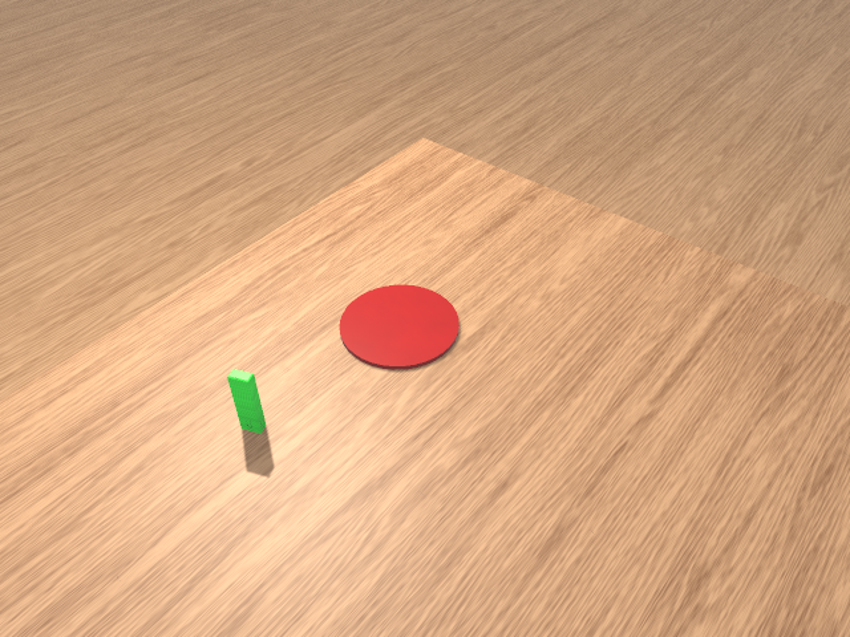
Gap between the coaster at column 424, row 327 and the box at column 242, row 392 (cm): 9.0
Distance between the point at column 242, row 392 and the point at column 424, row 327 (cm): 16.5
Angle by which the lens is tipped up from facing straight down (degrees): 47
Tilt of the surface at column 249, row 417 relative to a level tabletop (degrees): 90
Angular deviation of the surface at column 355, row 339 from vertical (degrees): 90
